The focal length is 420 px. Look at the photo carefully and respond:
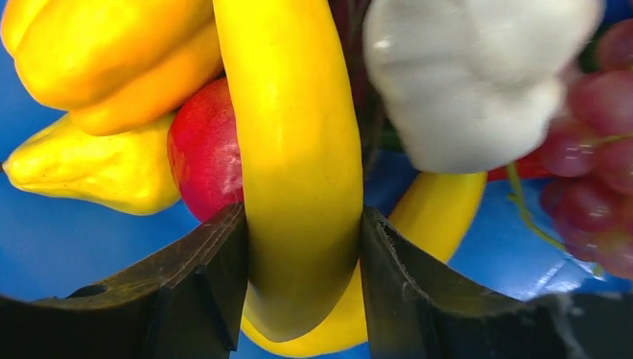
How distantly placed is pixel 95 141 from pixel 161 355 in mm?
156

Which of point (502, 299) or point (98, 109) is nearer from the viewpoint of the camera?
point (502, 299)

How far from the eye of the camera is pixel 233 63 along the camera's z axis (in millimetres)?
115

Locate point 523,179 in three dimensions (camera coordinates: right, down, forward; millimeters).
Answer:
(92, 0, 185)

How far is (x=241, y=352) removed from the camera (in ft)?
0.70

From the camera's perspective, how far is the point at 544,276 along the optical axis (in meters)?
0.20

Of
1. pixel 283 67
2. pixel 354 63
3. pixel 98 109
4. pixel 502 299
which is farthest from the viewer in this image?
pixel 98 109

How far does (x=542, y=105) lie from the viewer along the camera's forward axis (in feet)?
0.41

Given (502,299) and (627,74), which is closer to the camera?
(502,299)

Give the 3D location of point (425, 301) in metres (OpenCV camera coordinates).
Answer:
(0.017, 0.019, 0.066)

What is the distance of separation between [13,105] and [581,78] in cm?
23.3

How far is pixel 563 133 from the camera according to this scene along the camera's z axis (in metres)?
0.13

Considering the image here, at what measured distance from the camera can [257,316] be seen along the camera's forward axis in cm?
14.7

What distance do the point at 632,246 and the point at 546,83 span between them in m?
0.06

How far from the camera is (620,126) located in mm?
116

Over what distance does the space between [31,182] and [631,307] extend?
233 mm

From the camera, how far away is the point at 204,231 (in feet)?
0.37

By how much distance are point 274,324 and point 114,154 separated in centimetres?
11.8

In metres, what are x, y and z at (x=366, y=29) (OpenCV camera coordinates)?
(0.015, -0.044, 0.121)

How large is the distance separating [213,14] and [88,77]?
0.05 m

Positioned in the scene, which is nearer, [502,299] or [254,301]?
[502,299]

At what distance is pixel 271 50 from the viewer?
0.11 metres

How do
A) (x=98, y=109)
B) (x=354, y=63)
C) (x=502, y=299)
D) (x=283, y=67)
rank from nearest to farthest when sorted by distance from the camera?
(x=502, y=299)
(x=283, y=67)
(x=354, y=63)
(x=98, y=109)
